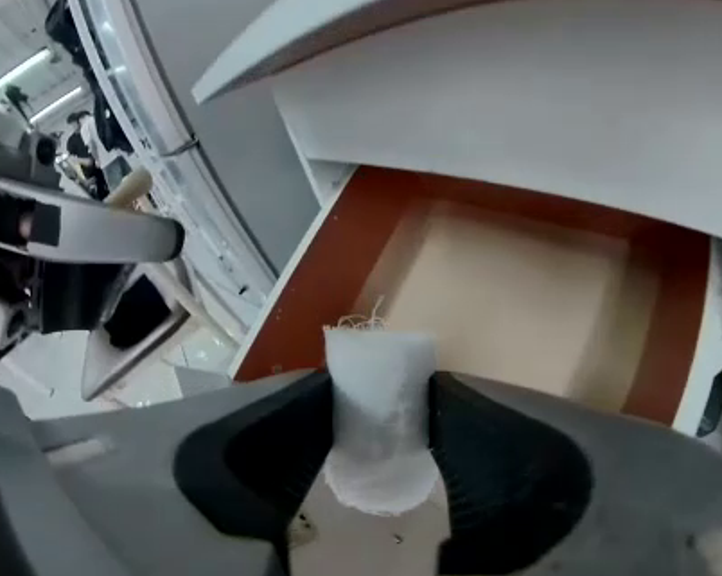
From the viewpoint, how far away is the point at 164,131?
41.0cm

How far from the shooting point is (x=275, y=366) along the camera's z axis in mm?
287

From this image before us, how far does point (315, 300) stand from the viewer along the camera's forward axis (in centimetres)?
29.2

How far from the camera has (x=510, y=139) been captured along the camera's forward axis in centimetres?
9.5

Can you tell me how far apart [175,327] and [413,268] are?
1.689ft

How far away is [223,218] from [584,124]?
63.9 cm

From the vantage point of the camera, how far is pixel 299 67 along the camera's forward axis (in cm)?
14.7

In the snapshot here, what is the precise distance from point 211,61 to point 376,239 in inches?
20.23

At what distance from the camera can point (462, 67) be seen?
8.3 centimetres

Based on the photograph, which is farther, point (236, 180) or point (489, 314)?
point (236, 180)

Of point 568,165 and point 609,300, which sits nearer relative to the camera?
point 568,165

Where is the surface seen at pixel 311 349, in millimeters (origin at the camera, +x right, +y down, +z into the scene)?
(-56, 70, 313)

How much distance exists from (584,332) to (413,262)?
18.5cm

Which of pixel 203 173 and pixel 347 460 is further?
pixel 203 173

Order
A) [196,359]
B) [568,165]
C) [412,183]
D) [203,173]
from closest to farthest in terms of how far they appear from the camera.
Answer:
1. [568,165]
2. [412,183]
3. [203,173]
4. [196,359]

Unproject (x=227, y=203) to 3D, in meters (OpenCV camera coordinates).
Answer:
(-0.302, -0.180, 0.559)

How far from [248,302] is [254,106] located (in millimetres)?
1023

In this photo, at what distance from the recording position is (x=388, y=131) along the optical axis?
0.14 meters

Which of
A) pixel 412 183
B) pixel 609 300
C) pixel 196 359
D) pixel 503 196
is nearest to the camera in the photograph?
pixel 609 300

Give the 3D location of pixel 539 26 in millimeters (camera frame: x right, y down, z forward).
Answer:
(58, -84, 53)

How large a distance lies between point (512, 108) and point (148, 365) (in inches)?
27.53

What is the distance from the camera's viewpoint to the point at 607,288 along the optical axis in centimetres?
18.3

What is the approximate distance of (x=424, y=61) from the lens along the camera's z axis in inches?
3.62
